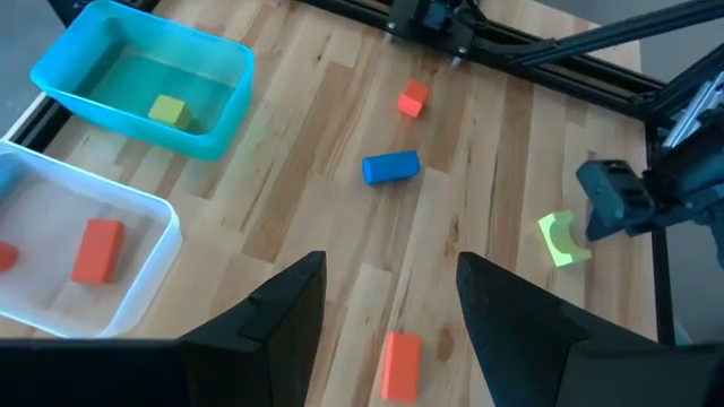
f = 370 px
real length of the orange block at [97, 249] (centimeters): 6.2
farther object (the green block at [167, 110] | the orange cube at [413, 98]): orange cube
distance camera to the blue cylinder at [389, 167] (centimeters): 42.0
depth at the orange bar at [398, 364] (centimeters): 35.3
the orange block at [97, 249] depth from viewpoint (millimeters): 343
